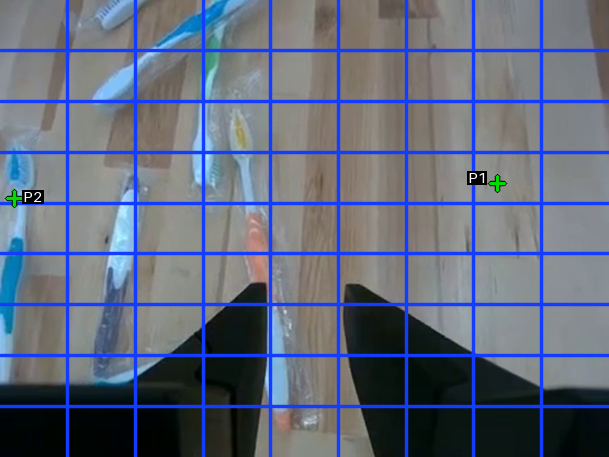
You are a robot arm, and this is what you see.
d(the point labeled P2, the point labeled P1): 30 centimeters.
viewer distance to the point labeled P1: 26 centimeters.
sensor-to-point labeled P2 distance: 26 centimeters.
